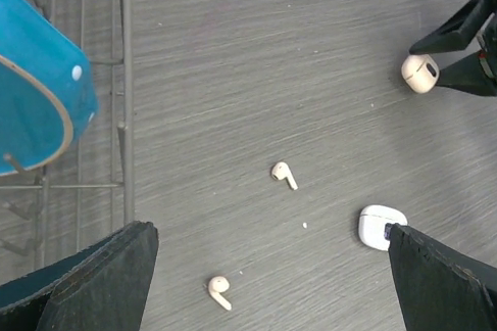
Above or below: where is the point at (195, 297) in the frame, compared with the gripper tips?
below
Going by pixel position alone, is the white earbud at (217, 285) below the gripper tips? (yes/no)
yes
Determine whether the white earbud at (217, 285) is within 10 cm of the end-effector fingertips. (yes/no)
no
